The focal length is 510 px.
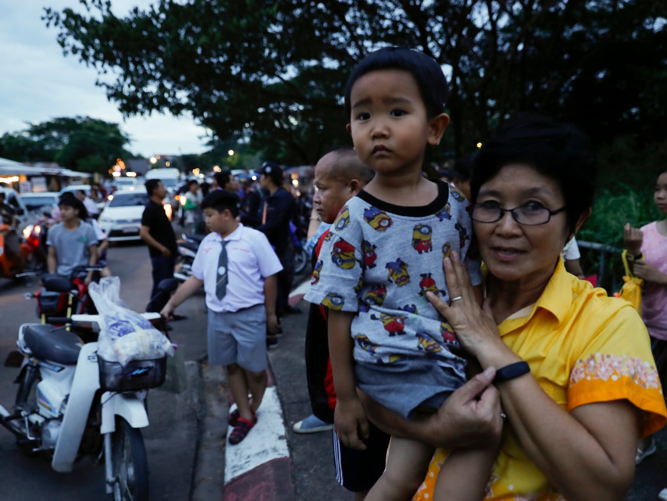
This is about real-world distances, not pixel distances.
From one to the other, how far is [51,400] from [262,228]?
3.23m

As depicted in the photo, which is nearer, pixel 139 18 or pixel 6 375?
pixel 6 375

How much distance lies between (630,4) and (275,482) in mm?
12228

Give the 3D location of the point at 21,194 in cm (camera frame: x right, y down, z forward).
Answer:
(-979, -175, 1605)

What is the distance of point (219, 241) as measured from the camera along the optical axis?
13.3ft

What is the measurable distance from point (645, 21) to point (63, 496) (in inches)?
587

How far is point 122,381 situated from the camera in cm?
295

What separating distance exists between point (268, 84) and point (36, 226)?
8.08m

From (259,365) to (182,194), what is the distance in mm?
19448

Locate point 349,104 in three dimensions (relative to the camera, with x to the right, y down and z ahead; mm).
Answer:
(52, -465, 1613)

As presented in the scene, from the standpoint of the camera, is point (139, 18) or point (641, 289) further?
point (139, 18)

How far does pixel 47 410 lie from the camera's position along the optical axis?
11.3 feet

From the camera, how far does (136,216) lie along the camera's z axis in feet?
50.3

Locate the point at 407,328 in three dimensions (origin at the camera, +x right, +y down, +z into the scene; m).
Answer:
(0.20, 0.21, 1.38)

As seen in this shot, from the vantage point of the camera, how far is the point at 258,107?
13.4 m

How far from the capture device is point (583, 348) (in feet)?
4.19

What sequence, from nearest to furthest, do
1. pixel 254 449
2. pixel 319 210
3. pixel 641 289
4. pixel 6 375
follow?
pixel 319 210
pixel 641 289
pixel 254 449
pixel 6 375

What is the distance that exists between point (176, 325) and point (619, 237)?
5.43 meters

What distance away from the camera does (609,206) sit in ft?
17.3

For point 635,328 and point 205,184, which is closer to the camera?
point 635,328

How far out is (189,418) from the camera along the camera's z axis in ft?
14.5

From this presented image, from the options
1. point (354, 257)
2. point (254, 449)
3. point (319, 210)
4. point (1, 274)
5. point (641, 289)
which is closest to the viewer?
point (354, 257)

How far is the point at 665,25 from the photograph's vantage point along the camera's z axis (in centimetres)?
1266
